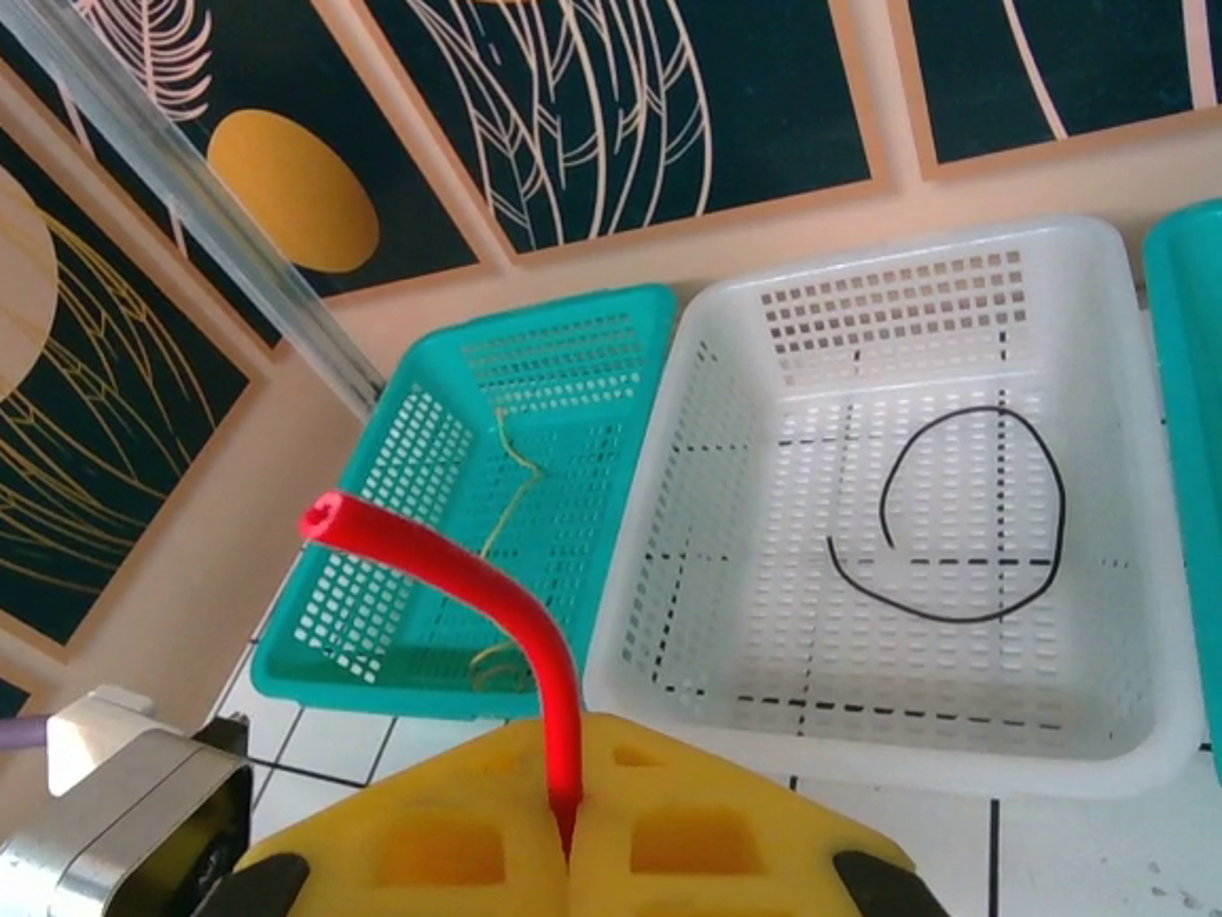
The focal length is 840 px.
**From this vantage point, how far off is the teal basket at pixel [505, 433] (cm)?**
From the lens, the teal basket at pixel [505, 433] is about 76.8 cm away.

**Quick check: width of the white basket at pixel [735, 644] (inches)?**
The white basket at pixel [735, 644] is approximately 10.5 in in width.

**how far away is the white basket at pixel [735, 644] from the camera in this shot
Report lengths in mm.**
The distance from the camera to the white basket at pixel [735, 644] is 526 mm.

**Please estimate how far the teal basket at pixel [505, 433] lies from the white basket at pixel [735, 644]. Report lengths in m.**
The white basket at pixel [735, 644] lies at a distance from the teal basket at pixel [505, 433] of about 0.320 m.

